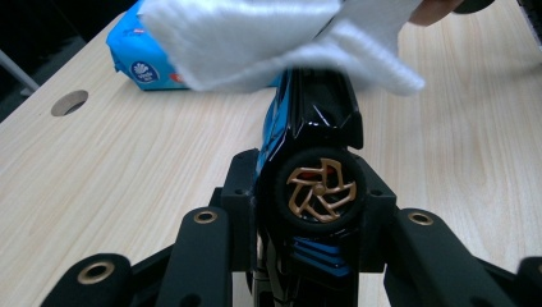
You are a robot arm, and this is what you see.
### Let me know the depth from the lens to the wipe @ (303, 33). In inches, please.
Maybe 3.7 inches.

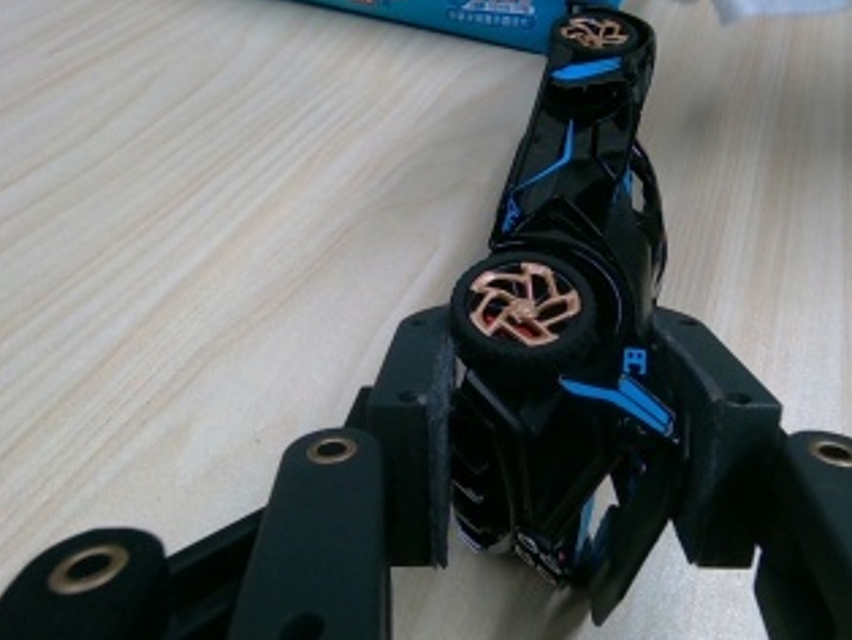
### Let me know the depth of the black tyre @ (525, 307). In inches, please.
Maybe 3.1 inches.

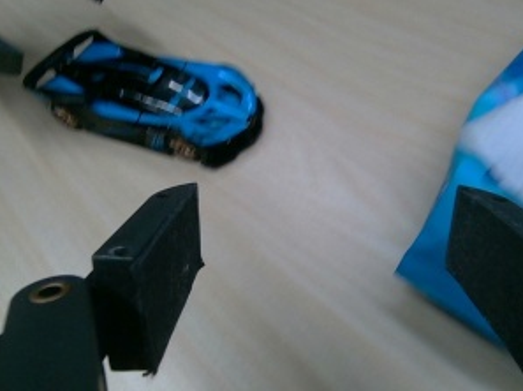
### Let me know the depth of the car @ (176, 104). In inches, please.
Maybe 9.0 inches.

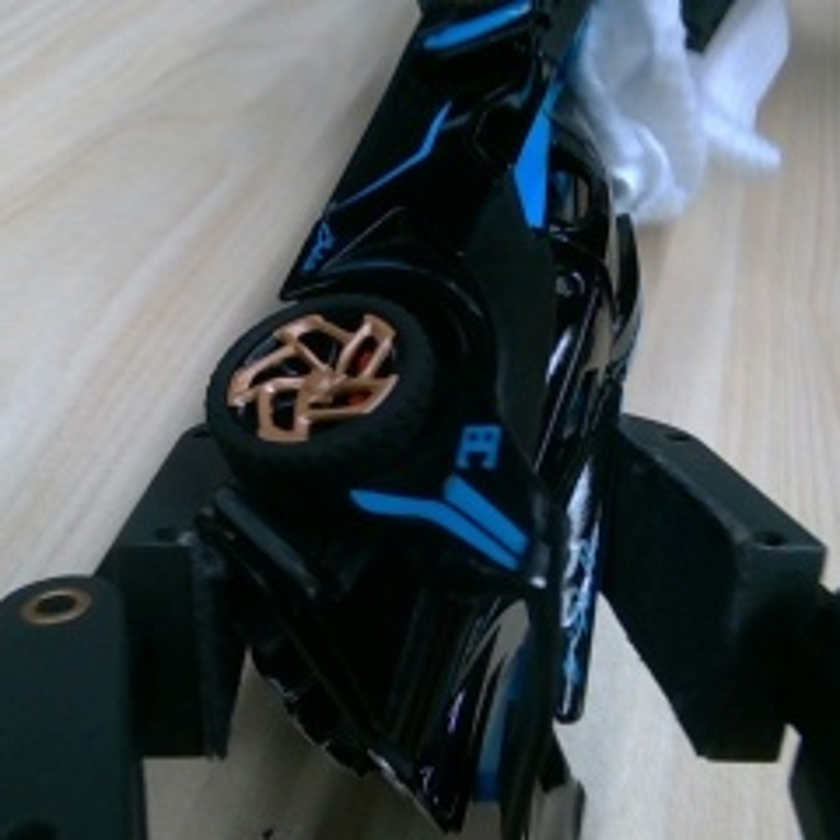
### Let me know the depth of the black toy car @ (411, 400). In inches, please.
Maybe 3.0 inches.

